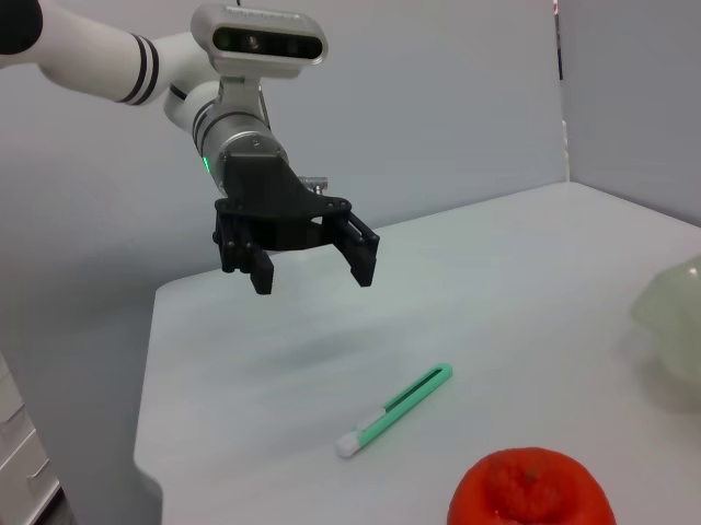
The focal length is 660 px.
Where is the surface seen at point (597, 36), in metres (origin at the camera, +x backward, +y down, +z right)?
(-0.820, -0.279, 0.293)

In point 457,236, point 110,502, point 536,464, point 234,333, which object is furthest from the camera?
point 110,502

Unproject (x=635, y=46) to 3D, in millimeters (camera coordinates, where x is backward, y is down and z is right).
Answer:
(-756, -246, 313)

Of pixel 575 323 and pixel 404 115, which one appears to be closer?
pixel 575 323

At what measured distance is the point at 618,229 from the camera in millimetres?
754

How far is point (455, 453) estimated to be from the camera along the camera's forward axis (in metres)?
0.443

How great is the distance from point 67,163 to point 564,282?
58.0cm

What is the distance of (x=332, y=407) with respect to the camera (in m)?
0.521

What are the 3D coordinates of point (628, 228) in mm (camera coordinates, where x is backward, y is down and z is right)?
(-752, -41, 304)

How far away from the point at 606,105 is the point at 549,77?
10.4 centimetres

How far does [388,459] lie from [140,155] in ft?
1.745

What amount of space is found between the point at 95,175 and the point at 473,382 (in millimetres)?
535

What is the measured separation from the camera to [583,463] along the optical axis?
1.356 feet

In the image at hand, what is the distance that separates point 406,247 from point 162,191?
1.029ft

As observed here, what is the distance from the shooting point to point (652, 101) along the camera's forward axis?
75.1 cm

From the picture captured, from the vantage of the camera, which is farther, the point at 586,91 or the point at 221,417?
the point at 586,91

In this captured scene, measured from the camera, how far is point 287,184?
1.496ft

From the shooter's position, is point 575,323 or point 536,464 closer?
point 536,464

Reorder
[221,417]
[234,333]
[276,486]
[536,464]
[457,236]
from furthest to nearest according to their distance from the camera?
[457,236] > [234,333] > [221,417] > [276,486] > [536,464]

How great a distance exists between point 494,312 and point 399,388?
14.2 centimetres

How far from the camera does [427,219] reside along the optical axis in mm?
905

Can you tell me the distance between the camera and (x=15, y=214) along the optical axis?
2.611ft

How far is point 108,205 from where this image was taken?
82.0 centimetres
